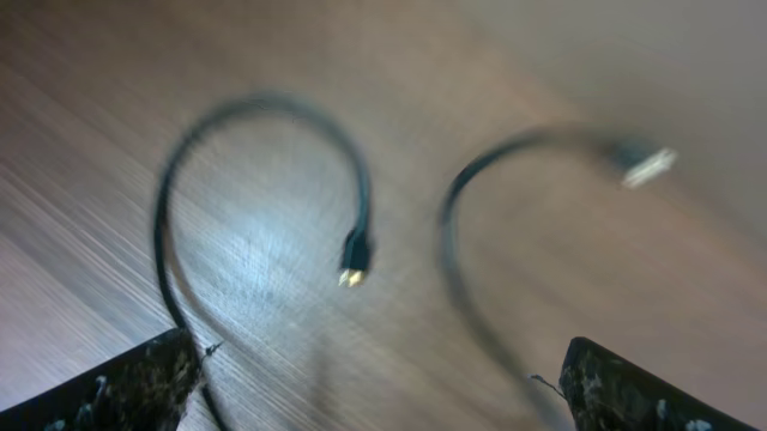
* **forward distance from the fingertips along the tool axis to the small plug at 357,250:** 13cm
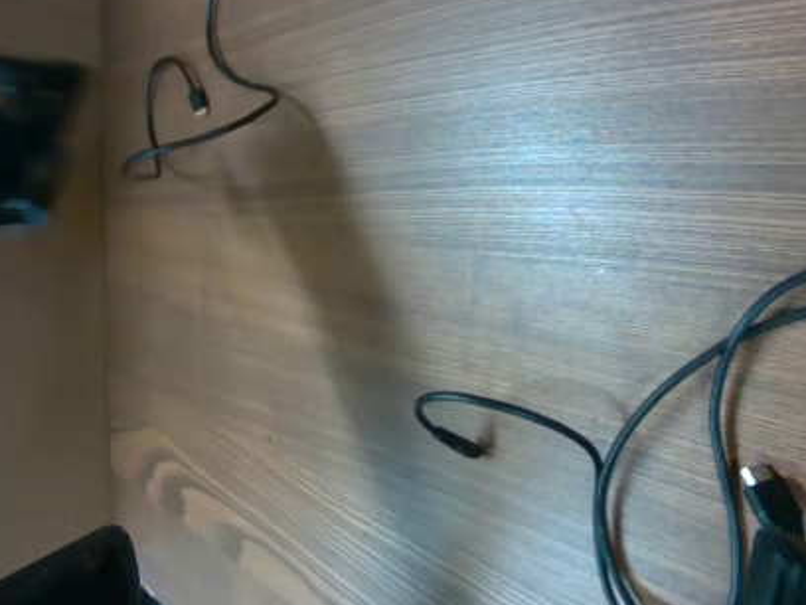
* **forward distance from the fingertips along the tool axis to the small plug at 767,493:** 19cm
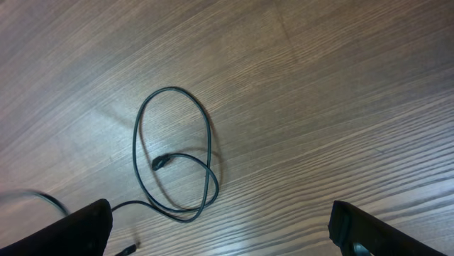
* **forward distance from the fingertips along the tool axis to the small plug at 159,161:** 28cm
